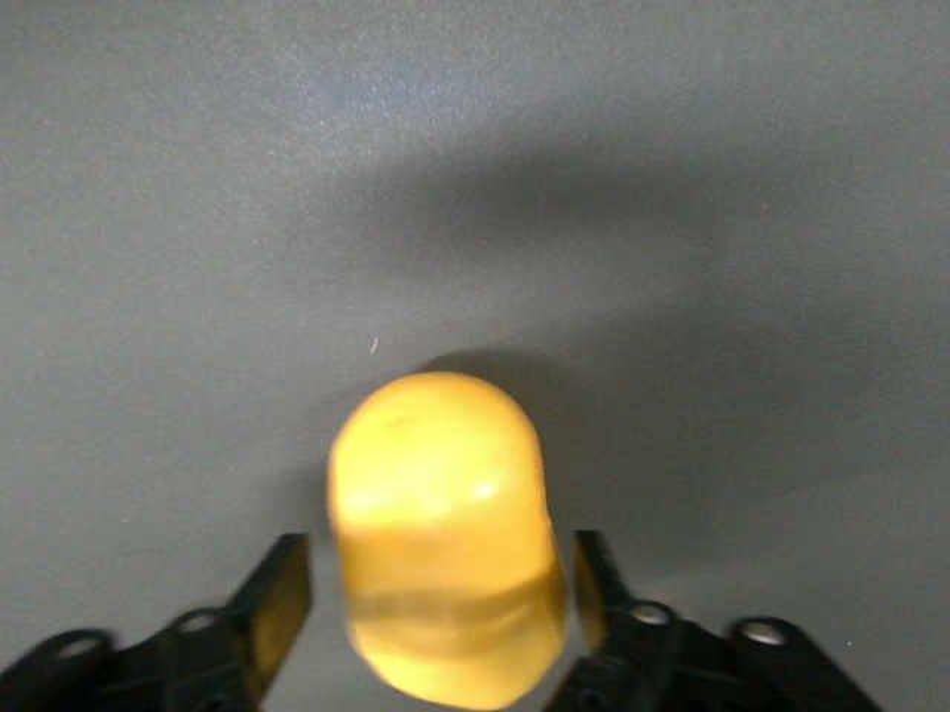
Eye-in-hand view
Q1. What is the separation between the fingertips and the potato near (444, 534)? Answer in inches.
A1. 1.8 inches

